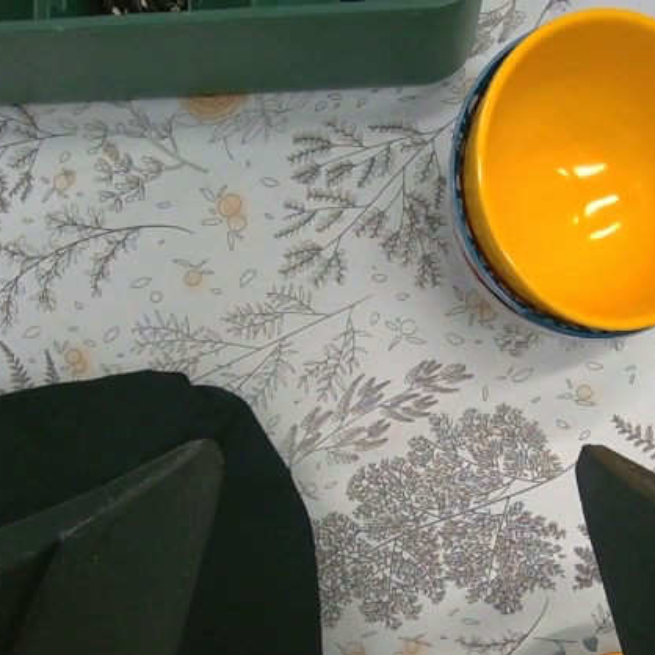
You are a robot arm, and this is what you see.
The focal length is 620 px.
Which half of the frame is the worse place to drop a tool that must not touch the round orange-yellow ceramic bowl located at (605,173), right or left?
A) left
B) right
B)
For a narrow frame that holds only half the photo, right or left, which half should go in so the round orange-yellow ceramic bowl located at (605,173) is included?
A) right
B) left
A)
